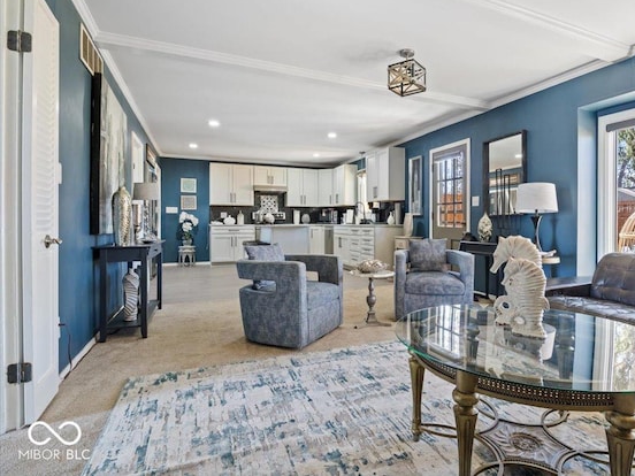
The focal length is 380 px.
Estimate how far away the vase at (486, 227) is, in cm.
466.4
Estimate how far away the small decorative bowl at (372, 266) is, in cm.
374.5
